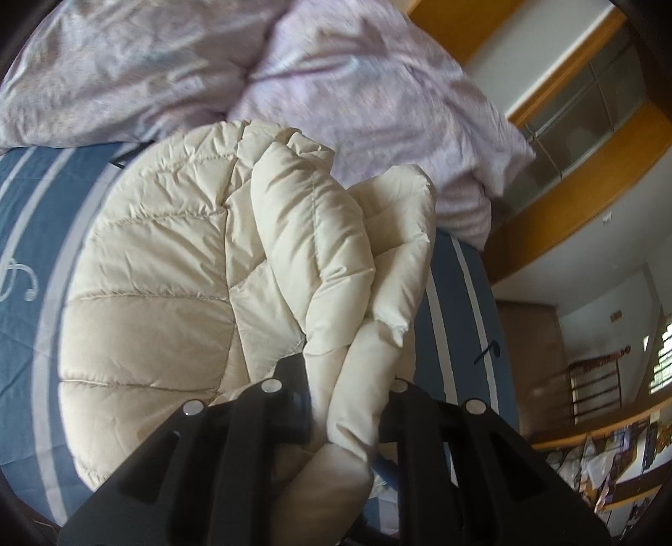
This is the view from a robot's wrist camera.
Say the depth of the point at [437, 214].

The distance between the lens and the point at [437, 214] is 448 mm.

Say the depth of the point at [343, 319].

The distance between the lens and the point at [343, 319] is 89 mm.

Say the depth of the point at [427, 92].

The distance between the lens and the point at [427, 92] is 291 mm.

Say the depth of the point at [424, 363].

The distance between the lens and the point at [424, 363] is 334 mm.

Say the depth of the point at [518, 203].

The distance between the lens and the point at [518, 203] is 1219 mm.

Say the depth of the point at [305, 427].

The distance between the lens and the point at [305, 427] is 66 mm.

